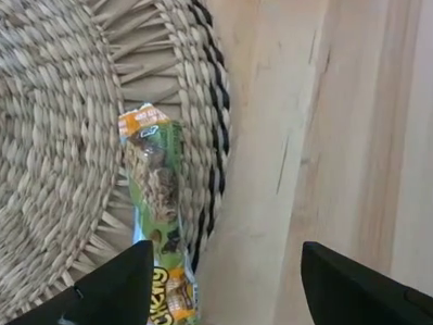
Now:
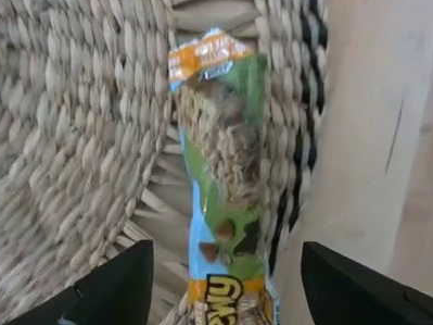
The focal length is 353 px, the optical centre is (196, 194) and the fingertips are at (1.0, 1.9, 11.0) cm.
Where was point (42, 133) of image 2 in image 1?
[31, 175]
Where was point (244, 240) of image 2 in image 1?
[167, 243]
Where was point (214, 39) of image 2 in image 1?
[146, 110]
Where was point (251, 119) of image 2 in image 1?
[170, 164]
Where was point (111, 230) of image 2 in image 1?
[81, 241]
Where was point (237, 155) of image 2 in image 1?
[160, 188]
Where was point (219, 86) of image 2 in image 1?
[149, 142]
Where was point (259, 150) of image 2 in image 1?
[178, 183]
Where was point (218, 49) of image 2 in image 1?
[150, 116]
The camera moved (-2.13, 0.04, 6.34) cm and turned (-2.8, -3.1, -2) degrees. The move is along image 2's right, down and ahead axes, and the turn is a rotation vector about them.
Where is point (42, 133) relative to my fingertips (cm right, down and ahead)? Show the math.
Match in image 1: (31, 175)
Lens distortion: small
Corrected for the turn = (31, 175) rotated by (2.8, 3.1, 2) degrees = (54, 153)
Disparity in y = 153 - 133 = 20 px
Pixels from centre = 153 - 194 = -41 px
Depth = (focal length * move down - pixels from centre * move ahead) / disparity = (353 * 0.04 - (-41) * 6.34) / 20 = (14.12 - (-259.94)) / 20 = 274.06 / 20 = 13.7 cm
Right of the camera = (x - centre x) * depth / focal length = (42 - 196) * 13.7 / 353 = -6.0 cm
Down from the camera = (y - centre y) * depth / focal length = (133 - 194) * 13.7 / 353 = -2.4 cm
Offset = (right, down, depth) - fingertips = (-6.0, -2.4, 13.7) - (1.0, 1.9, 11.0) = (-7.0, -4.3, 2.7) cm
Between the fingers? no
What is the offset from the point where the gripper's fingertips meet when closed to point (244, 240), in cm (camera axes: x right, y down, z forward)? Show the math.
Match in image 1: (167, 243)
Lens distortion: small
Corrected for the turn = (167, 243) rotated by (2.8, 3.1, 2) degrees = (185, 225)
Disparity in x = 185 - 244 = -59 px
Pixels from centre = 185 - 196 = -11 px
Depth = (focal length * move right - pixels from centre * move ahead) / disparity = (353 * (-2.13) - (-11) * 6.34) / (-59) = (-751.89 - (-69.74)) / (-59) = -682.15 / (-59) = 11.6 cm
Right of the camera = (x - centre x) * depth / focal length = (244 - 196) * 11.6 / 353 = 1.6 cm
Down from the camera = (y - centre y) * depth / focal length = (240 - 194) * 11.6 / 353 = 1.5 cm
Offset = (right, down, depth) - fingertips = (1.6, 1.5, 11.6) - (1.0, 1.9, 11.0) = (0.6, -0.4, 0.6) cm
Between the fingers? maybe
